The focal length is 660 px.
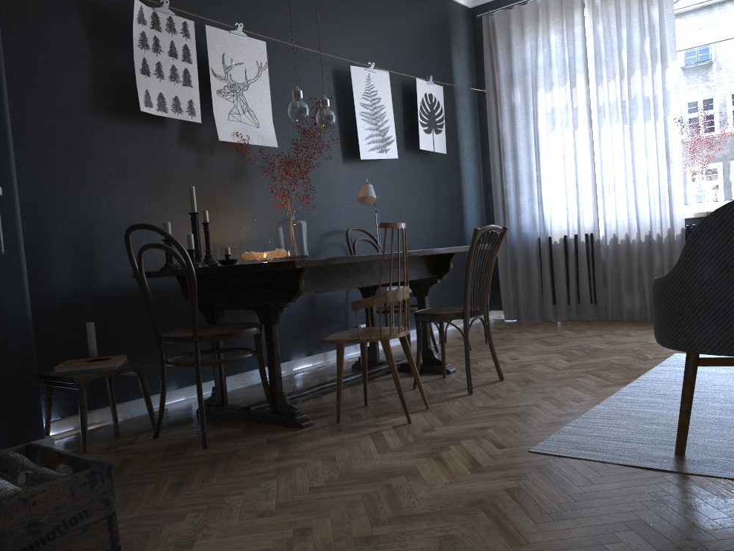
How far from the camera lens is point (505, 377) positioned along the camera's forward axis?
11.6 ft

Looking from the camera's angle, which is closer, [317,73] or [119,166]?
[119,166]

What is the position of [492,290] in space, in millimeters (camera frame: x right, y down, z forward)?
(1208, 147, 6341)

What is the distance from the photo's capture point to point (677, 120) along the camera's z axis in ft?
16.7

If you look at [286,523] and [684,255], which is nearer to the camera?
[286,523]

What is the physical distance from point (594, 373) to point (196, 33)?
2889 mm

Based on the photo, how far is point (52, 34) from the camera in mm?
3106

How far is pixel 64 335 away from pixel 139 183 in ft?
2.85

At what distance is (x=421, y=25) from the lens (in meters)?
5.60

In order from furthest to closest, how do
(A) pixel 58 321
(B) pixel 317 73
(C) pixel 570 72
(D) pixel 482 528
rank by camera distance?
1. (C) pixel 570 72
2. (B) pixel 317 73
3. (A) pixel 58 321
4. (D) pixel 482 528

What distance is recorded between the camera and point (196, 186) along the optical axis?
3710 millimetres

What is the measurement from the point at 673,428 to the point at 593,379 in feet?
3.09

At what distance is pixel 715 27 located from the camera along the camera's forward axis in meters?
5.18

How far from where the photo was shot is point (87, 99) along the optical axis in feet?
10.6

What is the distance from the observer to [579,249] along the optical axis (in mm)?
5577

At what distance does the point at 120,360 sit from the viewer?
2896 millimetres

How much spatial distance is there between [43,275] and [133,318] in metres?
0.50

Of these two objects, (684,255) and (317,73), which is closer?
(684,255)

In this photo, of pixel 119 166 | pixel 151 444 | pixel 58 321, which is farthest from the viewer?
pixel 119 166

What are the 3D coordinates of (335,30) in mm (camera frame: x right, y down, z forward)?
(-222, -1744, 4718)

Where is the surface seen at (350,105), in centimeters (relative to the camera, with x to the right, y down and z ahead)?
(-12, -123, 481)

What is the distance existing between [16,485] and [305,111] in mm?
2401

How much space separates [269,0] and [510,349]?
277 cm
